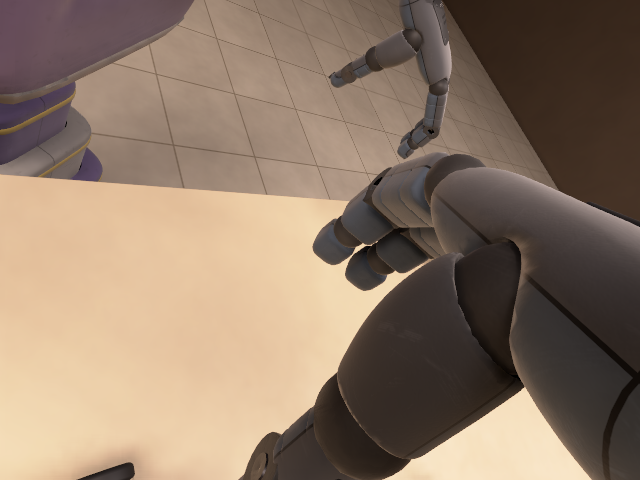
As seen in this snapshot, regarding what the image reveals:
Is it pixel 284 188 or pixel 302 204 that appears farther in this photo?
pixel 284 188

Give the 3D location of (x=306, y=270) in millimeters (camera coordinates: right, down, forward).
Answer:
(-20, 44, 608)

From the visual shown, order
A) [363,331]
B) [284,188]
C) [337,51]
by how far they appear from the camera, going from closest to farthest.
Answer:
[363,331] < [284,188] < [337,51]

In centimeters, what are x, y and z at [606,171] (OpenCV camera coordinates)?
(305.8, -73.1, 446.6)

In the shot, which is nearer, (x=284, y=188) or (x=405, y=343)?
(x=405, y=343)

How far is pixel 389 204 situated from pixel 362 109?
2.928 meters

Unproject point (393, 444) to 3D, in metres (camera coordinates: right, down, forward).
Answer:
(0.014, 0.038, 0.078)

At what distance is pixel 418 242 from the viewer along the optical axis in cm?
15.2

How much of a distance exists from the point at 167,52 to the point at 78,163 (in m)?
1.344

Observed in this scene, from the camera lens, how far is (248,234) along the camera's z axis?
1.888 ft

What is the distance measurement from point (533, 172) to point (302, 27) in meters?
3.033

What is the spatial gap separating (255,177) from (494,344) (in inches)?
76.39

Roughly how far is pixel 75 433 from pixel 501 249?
0.407 metres

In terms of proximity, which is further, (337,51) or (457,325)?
(337,51)

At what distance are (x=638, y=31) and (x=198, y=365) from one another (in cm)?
555.5

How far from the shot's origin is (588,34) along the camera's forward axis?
4583 mm

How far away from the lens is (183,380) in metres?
0.431

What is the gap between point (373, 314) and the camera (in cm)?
8.3

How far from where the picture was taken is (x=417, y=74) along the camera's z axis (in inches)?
153.33

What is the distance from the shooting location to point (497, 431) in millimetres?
689

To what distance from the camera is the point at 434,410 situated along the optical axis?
72mm

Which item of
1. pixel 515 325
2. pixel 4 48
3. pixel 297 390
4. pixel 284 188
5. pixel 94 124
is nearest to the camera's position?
pixel 515 325

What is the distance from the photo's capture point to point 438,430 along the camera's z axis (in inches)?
2.94
